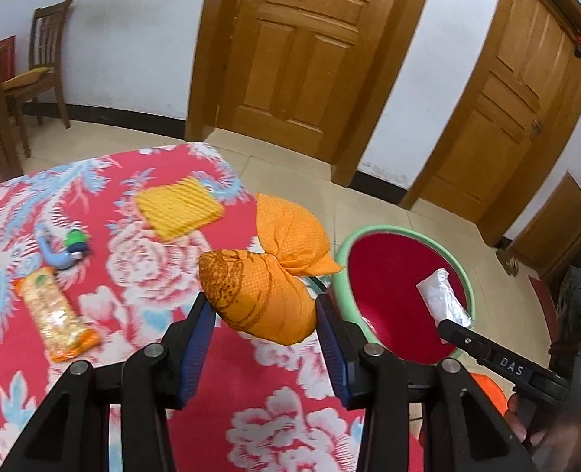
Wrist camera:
Between the ribbed yellow cloth square near x=179, y=209 and the knotted orange plastic bag near x=270, y=291, the object deeper in the scene is the ribbed yellow cloth square.
Pixel x=177, y=97 has a depth from the camera of 121.4 cm.
The range from the camera to pixel x=477, y=201 is 163.2 cm.
Looking through the camera, the table near x=212, y=399 is about 17.2 cm away.
Looking at pixel x=264, y=280 and pixel x=259, y=26, the camera sits closer to pixel x=264, y=280.
